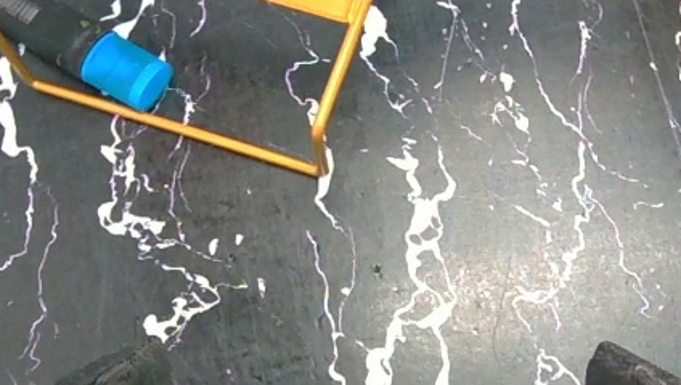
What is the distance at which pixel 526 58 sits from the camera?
1.083ft

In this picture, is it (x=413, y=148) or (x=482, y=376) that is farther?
(x=413, y=148)

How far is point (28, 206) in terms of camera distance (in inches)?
12.83

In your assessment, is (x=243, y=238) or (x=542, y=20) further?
(x=542, y=20)

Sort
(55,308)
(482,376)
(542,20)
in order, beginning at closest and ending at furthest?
(482,376), (55,308), (542,20)

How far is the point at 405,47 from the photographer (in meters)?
0.34

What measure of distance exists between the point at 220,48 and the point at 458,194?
0.437ft

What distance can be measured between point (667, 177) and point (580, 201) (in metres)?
0.04

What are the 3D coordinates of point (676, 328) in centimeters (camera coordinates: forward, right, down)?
(28.4, 14.5, 5.8)

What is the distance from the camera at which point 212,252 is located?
312mm

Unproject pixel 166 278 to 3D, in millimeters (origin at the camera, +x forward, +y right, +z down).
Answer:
(310, -76, 39)

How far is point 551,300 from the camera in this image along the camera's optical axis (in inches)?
11.52

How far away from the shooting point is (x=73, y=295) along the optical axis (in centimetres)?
31.1

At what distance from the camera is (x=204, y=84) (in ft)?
1.11

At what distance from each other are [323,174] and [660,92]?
0.16m

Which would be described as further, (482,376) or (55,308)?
(55,308)

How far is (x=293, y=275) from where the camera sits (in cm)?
30.6

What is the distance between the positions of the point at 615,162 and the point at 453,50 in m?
0.09

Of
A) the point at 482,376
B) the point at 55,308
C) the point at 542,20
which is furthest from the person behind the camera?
the point at 542,20

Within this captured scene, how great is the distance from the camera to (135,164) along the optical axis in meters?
0.33

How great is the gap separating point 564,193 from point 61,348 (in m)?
0.23

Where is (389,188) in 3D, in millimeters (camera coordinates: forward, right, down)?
(315, 23, -1)

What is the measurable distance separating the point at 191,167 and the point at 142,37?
7.2 centimetres
